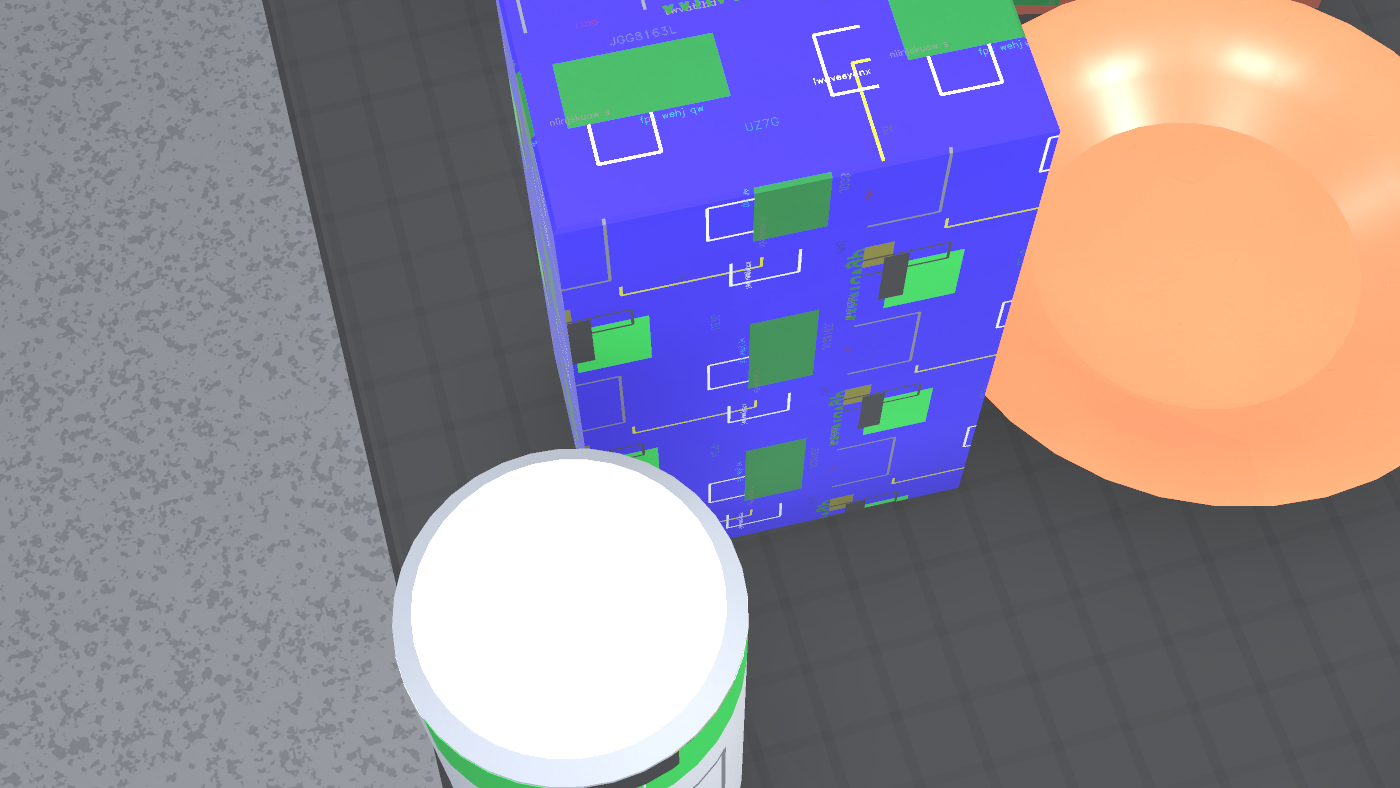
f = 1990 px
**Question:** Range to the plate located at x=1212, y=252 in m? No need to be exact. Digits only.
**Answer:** 0.53

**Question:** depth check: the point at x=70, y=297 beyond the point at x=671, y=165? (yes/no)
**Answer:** Yes

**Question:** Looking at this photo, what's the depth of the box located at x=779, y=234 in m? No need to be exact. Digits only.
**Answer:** 0.37

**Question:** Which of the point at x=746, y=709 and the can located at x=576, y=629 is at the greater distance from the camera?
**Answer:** point at x=746, y=709

